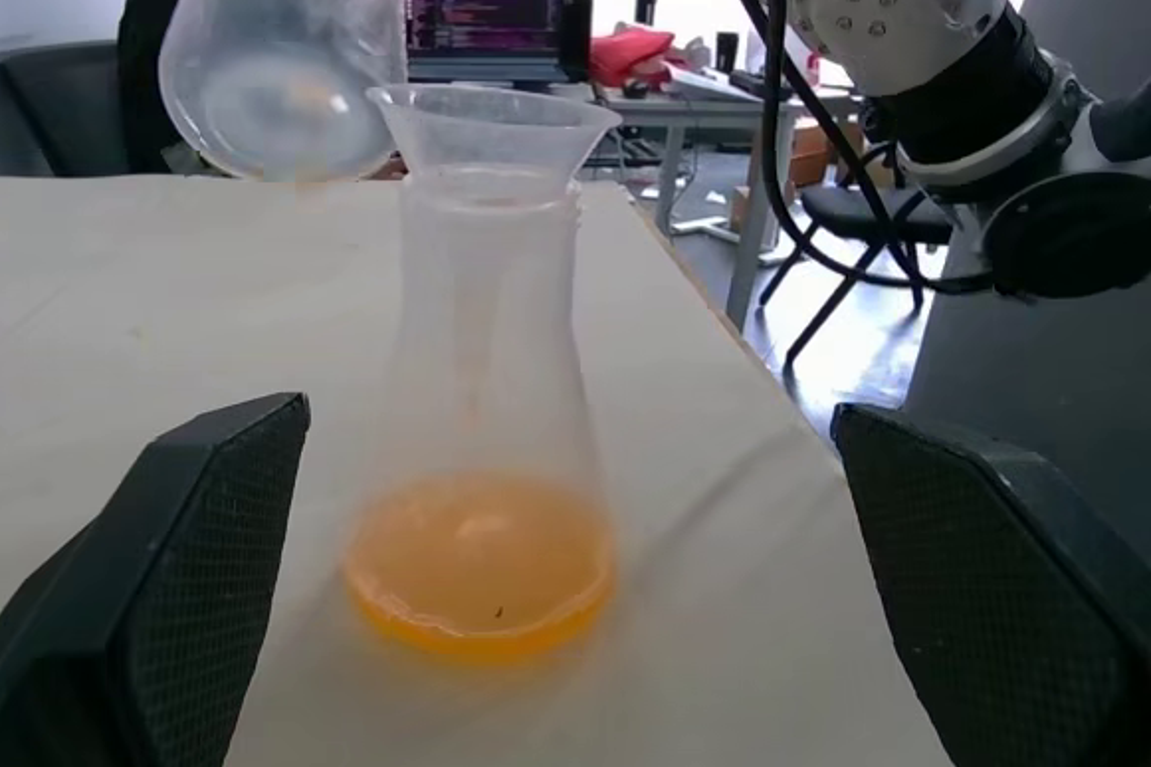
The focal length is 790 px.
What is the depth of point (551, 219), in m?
0.192
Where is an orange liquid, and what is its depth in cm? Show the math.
Position in the image: (478, 581)
Edges: (350, 553), (612, 576)
Apparent span = √((612 - 350)² + (576 - 553)²) = 263 px
Real span ≈ 8.4 cm
Distance = focal length · real span / apparent span = 790 · 8.4 / 263 = 25.2 cm
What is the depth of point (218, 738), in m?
0.072
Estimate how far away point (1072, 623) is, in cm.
6.1
